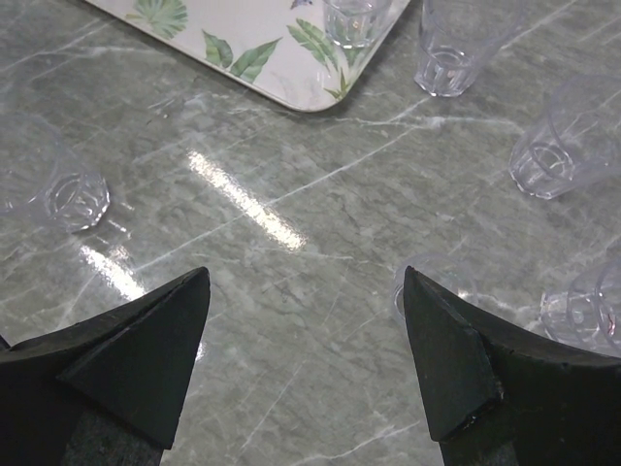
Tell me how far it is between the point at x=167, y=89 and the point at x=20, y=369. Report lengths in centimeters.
approximately 41.1 centimeters
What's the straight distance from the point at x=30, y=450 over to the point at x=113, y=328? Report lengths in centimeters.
approximately 2.8 centimeters
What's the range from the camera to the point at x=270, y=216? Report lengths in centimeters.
approximately 37.0 centimeters
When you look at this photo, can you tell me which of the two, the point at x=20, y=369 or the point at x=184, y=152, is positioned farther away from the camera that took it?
the point at x=184, y=152
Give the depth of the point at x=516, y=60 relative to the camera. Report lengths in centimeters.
approximately 41.1 centimeters
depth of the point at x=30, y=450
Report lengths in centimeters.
approximately 6.2 centimeters
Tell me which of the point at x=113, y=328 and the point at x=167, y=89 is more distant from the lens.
the point at x=167, y=89
